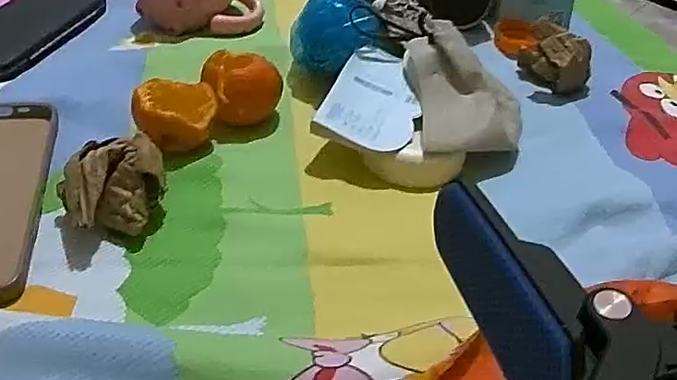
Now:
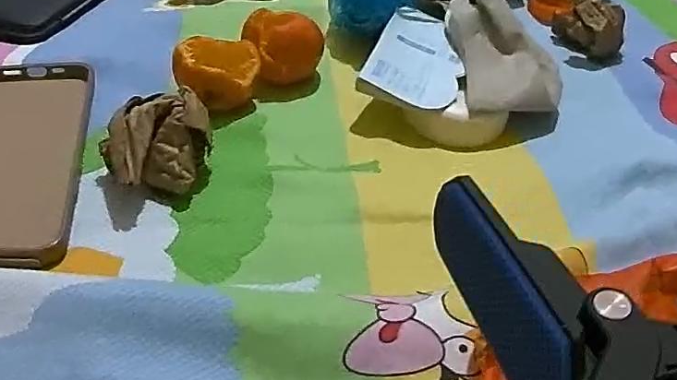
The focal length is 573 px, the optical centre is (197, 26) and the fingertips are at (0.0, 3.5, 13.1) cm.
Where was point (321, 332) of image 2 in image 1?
[260, 375]
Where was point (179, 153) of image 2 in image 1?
[132, 196]
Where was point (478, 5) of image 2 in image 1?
[437, 45]
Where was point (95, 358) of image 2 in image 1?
out of view
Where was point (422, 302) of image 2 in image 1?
[359, 349]
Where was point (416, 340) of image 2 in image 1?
out of view
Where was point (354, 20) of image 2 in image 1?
[313, 60]
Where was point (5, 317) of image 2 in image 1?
out of view
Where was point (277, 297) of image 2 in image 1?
[222, 339]
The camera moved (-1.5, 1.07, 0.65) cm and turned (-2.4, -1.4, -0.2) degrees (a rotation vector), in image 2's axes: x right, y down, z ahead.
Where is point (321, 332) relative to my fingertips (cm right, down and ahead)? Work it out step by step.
Same point in image 1: (260, 375)
Lens distortion: too large to triangulate
Depth ~ 15.3 cm
Right of the camera ~ 3.8 cm
Down from the camera ~ 9.3 cm
From the fingertips = (right, down, depth) - fingertips = (3.8, 9.3, 15.3) - (0.0, 3.5, 13.1) = (3.8, 5.8, 2.2) cm
Between the fingers? no
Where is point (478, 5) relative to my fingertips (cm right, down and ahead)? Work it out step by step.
Same point in image 1: (437, 45)
Lens distortion: too large to triangulate
Depth ~ 29.2 cm
Right of the camera ~ 15.7 cm
Down from the camera ~ -1.2 cm
From the fingertips = (right, down, depth) - fingertips = (15.7, -1.2, 29.2) - (0.0, 3.5, 13.1) = (15.7, -4.7, 16.1) cm
Between the fingers? no
